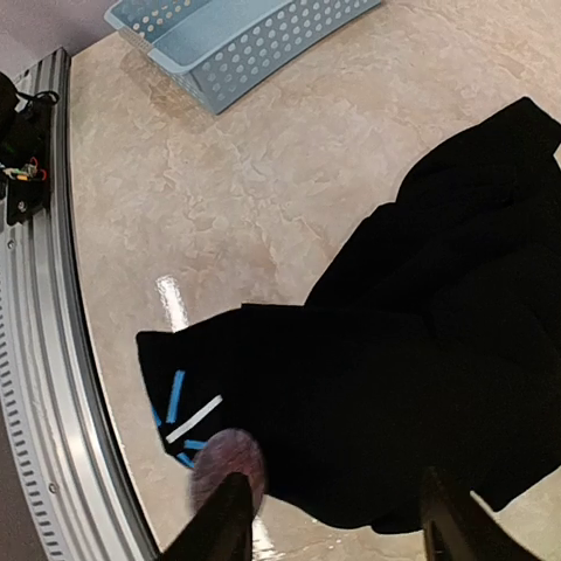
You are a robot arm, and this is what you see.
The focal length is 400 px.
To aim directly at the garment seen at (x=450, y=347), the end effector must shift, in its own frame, down.
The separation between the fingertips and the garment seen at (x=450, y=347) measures 0.203 m.
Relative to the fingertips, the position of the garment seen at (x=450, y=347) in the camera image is higher.
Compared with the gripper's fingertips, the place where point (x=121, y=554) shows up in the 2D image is lower.
